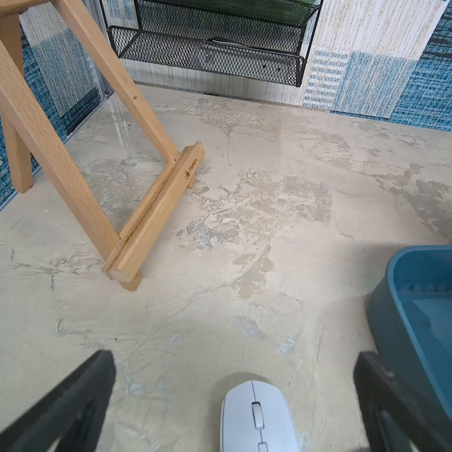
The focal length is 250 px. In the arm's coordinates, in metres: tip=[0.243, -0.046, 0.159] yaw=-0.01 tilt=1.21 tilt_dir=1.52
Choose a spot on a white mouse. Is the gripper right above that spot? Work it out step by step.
White mouse: pixel (257, 415)
Spot straight below the gripper: (220, 412)
Error right in the picture: about 0.027 m
Error up in the picture: about -0.002 m
Picture right, in the arm's axes = (cos(yaw), sin(yaw)) = (cos(-0.01), sin(-0.01)) = (1.000, -0.010)
Picture up, in the arm's axes = (-sin(yaw), cos(yaw)) = (0.010, 1.000)
Move = error right * picture right + error up * picture up = 0.027 * (1.000, -0.010) + (-0.002) * (0.010, 1.000) = (0.027, -0.002) m
Goal = tip + move = (0.243, -0.046) + (0.027, -0.002) = (0.270, -0.048) m
Distance to move = sqrt(0.027^2 + (-0.002)^2) = 0.027 m
Lined up (within 0.02 m)? 0.027 >= 0.02, so no
